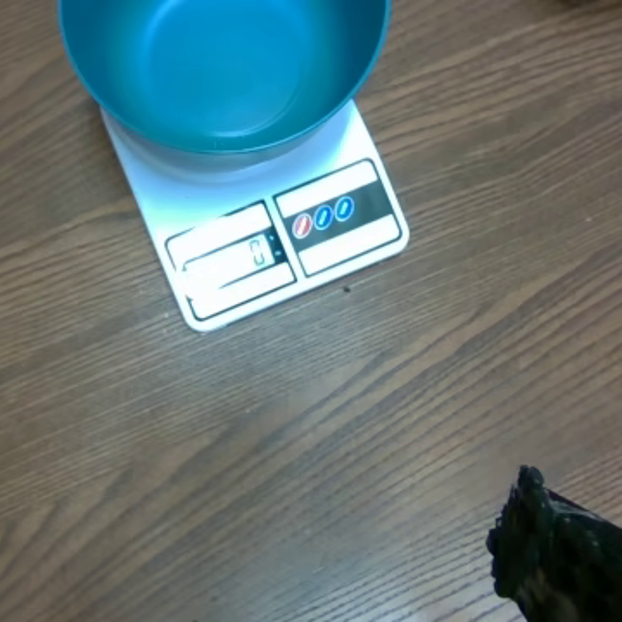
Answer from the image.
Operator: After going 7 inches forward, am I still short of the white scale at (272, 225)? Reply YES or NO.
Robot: YES
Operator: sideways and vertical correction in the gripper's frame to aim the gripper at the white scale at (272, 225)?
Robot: Move the gripper 0.6 inches right and 1.3 inches down.
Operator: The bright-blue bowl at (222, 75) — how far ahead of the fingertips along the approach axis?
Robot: Around 11.8 inches to go.
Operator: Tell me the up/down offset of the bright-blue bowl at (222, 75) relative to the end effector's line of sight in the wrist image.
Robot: 2.0 inches up in the tool frame.
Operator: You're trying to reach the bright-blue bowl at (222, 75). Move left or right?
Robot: Left, as far as I can tell.
